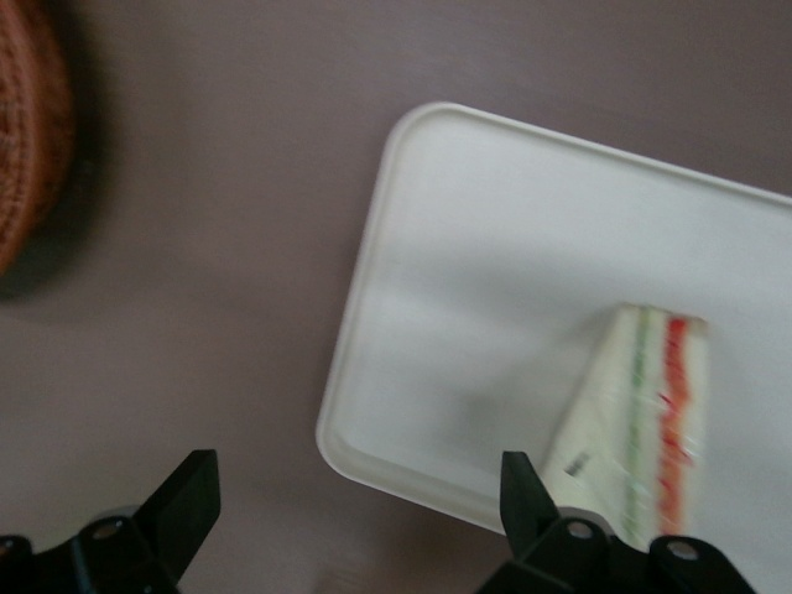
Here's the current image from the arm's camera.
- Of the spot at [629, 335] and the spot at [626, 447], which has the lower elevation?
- The spot at [629, 335]
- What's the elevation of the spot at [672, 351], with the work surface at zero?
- 4.9 cm
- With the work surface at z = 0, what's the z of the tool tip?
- 16.8 cm
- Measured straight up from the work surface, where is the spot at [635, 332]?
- 3.9 cm
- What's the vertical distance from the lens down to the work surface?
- 30.5 cm
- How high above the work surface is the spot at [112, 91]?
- 0.0 cm
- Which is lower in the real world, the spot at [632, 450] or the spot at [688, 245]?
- The spot at [688, 245]
